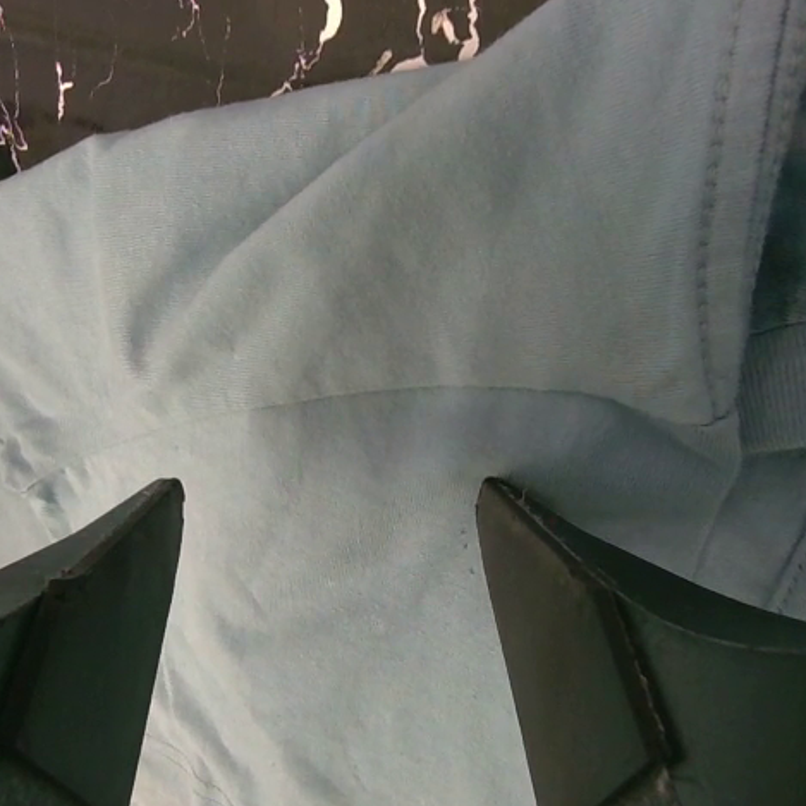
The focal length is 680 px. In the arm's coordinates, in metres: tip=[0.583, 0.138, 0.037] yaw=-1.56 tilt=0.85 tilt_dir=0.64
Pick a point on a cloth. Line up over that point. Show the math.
Cloth: pixel (348, 296)
Going straight down, the gripper lands at: (367, 473)
Offset right in the image ≈ -0.002 m
Offset up in the image ≈ 0.042 m
Image right, in the arm's axes = (cos(yaw), sin(yaw)) = (cos(-1.56), sin(-1.56)) = (0.011, -1.000)
Image up, in the arm's axes = (-sin(yaw), cos(yaw)) = (1.000, 0.011)
Move = offset right * image right + offset up * image up = -0.002 * (0.011, -1.000) + 0.042 * (1.000, 0.011) = (0.042, 0.002) m
New position = tip + move = (0.583, 0.138) + (0.042, 0.002) = (0.625, 0.140) m
Distance to move = sqrt(0.042^2 + 0.002^2) = 0.042 m
Already lined up (within 0.02 m)? 0.042 >= 0.02, so no
